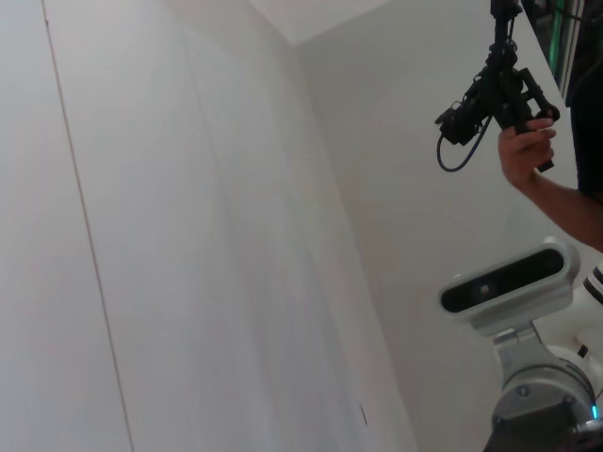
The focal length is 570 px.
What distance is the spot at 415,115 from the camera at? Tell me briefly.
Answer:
170.6 centimetres, roughly.
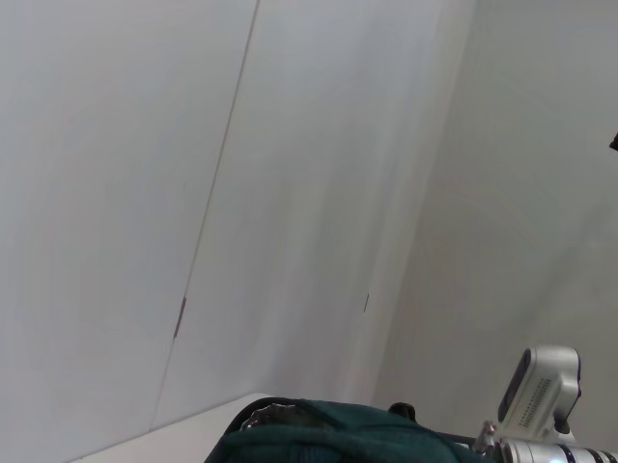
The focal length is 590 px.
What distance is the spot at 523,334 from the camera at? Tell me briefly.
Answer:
154.1 centimetres, roughly.
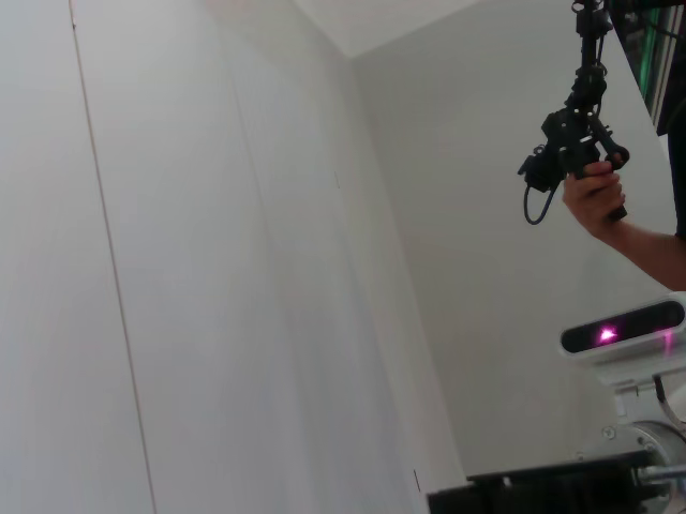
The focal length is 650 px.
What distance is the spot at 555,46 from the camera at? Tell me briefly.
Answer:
168.6 centimetres, roughly.
